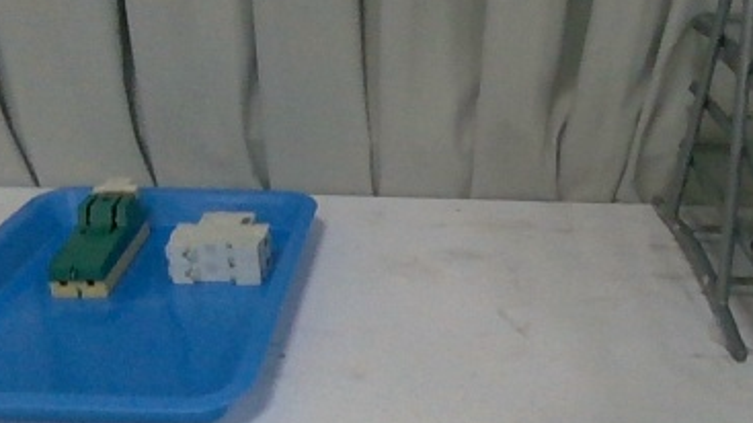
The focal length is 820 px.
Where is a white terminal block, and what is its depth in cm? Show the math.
Pixel: (228, 245)
Opposite edges: (167, 248), (271, 248)
Apparent span = 271 − 167 = 104 px
True span ≈ 8.2 cm
Depth = focal length × true span / apparent span = 820 × 8.2 / 104 = 64.7 cm
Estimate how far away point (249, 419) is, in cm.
51.7
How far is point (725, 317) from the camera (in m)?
0.613
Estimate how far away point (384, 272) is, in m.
0.685
